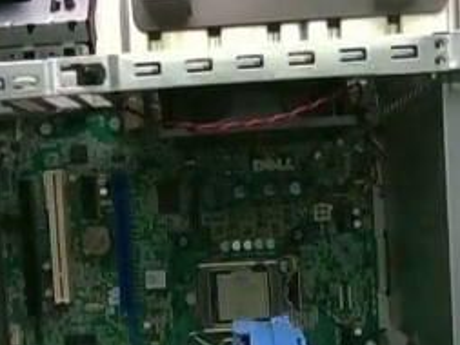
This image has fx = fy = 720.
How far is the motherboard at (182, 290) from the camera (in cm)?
47.2
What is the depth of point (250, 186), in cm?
46.5
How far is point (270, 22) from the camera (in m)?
0.47
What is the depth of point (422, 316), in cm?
38.6
